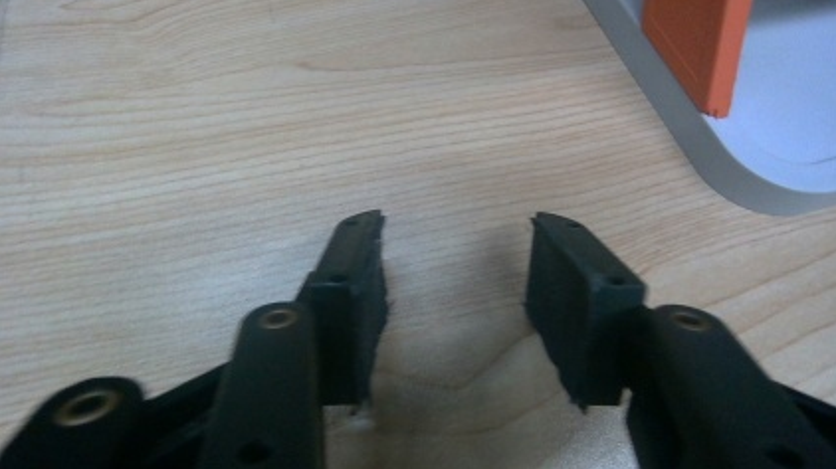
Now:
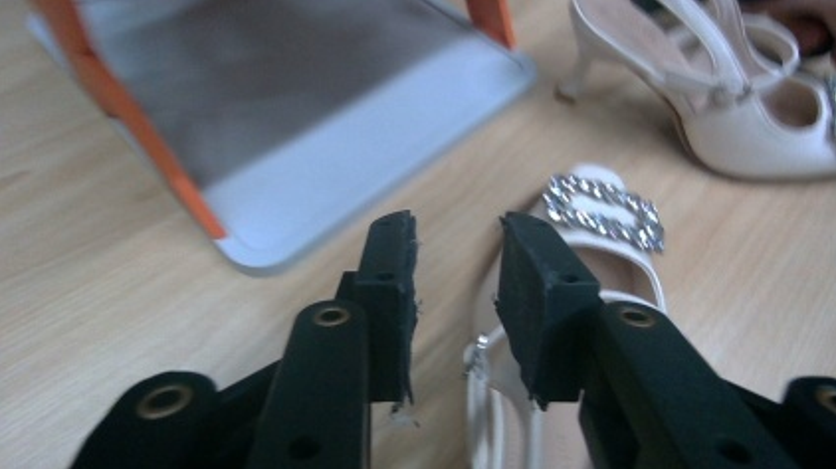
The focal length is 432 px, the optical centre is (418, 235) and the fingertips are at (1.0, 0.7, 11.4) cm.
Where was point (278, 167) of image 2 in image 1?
[803, 40]
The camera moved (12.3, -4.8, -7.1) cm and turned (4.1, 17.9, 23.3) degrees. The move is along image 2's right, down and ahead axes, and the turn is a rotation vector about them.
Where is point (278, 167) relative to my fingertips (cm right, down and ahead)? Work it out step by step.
In image 1: (803, 40)
Lens distortion: small
Corrected for the turn = (803, 40) rotated by (-4.1, -17.9, -23.3) degrees = (527, 18)
Parallax in x = 527 − 278 = 249 px
Pixels from centre = 527 − 418 = 109 px
Depth = (focal length × move right − pixels from centre × move ahead) / parallax = (432 × 12.3 − 109 × (-7.1)) / 249 = (5313.6 − (-773.9)) / 249 = 6087.5 / 249 = 24.4 cm
Right of the camera = (x − centre x) × depth / focal length = (278 − 418) × 24.4 / 432 = -7.9 cm
Down from the camera = (y − centre y) × depth / focal length = (167 − 235) × 24.4 / 432 = -3.8 cm
Offset = (right, down, depth) − fingertips = (-7.9, -3.8, 24.4) − (1.0, 0.7, 11.4) = (-8.9, -4.5, 13.0) cm
Is that point where the fingertips would close? no
